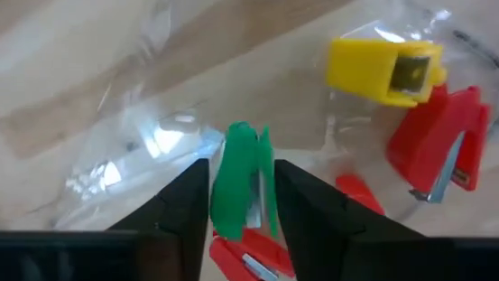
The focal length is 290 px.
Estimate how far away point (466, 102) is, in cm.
9.9
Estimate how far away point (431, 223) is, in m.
0.135
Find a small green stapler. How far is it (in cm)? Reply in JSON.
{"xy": [240, 179], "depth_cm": 9.9}
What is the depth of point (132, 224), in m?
0.062
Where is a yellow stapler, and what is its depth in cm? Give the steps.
Location: (384, 71)
Edge pixels: (385, 104), (387, 41)
Apparent size = √((387 − 385)² + (104 − 41)²) = 63 px
Physical size ≈ 1.8 cm
Depth = focal length × physical size / apparent size = 290 × 1.8 / 63 = 8.3 cm
